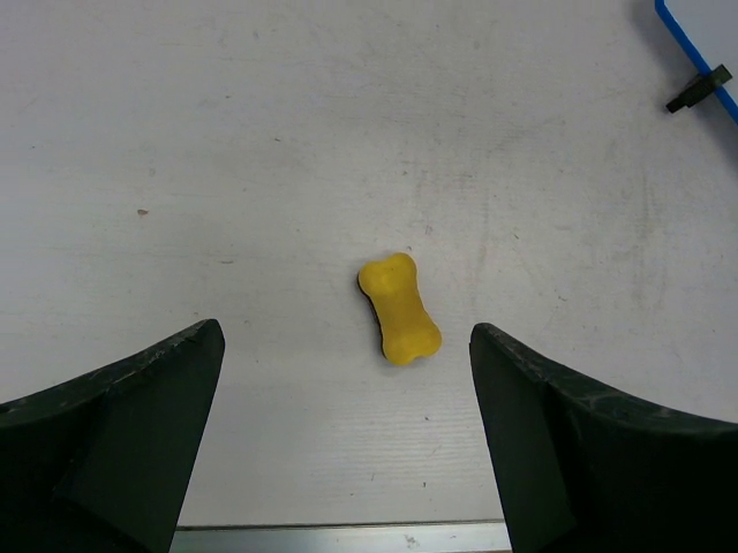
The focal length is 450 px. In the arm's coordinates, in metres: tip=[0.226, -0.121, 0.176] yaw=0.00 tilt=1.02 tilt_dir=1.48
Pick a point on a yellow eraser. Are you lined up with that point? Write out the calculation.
Yellow eraser: pixel (398, 311)
Where the gripper would land if lowered straight down: (322, 336)
Gap right in the picture: about 0.050 m
Gap up in the picture: about 0.016 m
Picture right, in the arm's axes = (cos(yaw), sin(yaw)) = (cos(0.00), sin(0.00)) = (1.000, 0.000)
Picture up, in the arm's axes = (-sin(yaw), cos(yaw)) = (0.000, 1.000)
Move = gap right * picture right + gap up * picture up = 0.050 * (1.000, 0.000) + 0.016 * (0.000, 1.000) = (0.050, 0.016) m
Target = tip + move = (0.226, -0.121) + (0.050, 0.016) = (0.276, -0.105) m
Length of the move = sqrt(0.050^2 + 0.016^2) = 0.052 m
Lined up (within 0.02 m)? 0.052 >= 0.02, so no
